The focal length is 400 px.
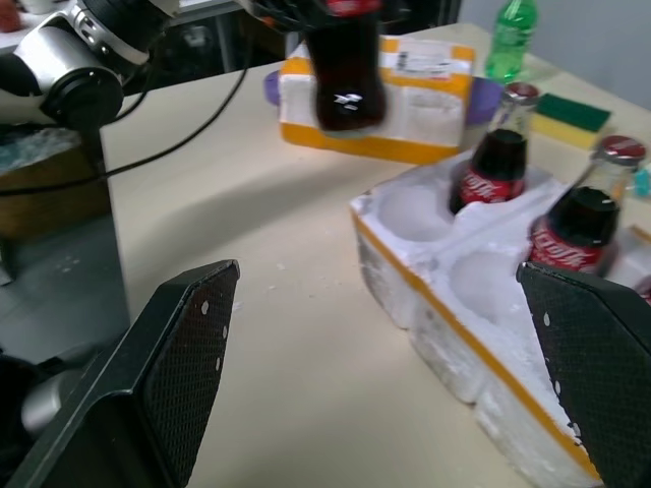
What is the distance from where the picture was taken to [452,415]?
0.318 meters

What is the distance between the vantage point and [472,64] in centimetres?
52.9

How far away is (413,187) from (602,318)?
1.018ft

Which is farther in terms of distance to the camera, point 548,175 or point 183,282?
point 548,175

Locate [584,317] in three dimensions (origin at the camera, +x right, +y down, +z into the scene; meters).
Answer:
(0.050, 0.014, 0.075)

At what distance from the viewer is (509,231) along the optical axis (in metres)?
0.328

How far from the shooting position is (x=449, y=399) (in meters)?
0.327

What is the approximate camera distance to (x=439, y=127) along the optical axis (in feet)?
1.663

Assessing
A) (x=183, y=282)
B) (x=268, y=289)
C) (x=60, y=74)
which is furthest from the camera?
(x=268, y=289)

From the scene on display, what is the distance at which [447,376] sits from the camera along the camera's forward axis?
323 mm

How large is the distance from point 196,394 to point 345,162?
0.508 metres

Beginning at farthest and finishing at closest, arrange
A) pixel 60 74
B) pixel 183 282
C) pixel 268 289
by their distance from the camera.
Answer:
pixel 268 289, pixel 60 74, pixel 183 282

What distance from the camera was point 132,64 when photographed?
31.2 centimetres

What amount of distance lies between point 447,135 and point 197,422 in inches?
19.82

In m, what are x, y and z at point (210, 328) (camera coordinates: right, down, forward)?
(-0.022, 0.017, 0.080)

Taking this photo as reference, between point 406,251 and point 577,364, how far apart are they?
9.20 inches

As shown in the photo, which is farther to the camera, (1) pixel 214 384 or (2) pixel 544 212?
(2) pixel 544 212

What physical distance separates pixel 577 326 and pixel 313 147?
1.738 feet

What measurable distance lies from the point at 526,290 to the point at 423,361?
0.882ft

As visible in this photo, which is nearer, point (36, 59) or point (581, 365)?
point (581, 365)

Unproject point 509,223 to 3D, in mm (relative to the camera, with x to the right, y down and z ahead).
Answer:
(157, -17, 334)

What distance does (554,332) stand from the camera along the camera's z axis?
86 mm

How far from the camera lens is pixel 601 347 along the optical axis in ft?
0.230
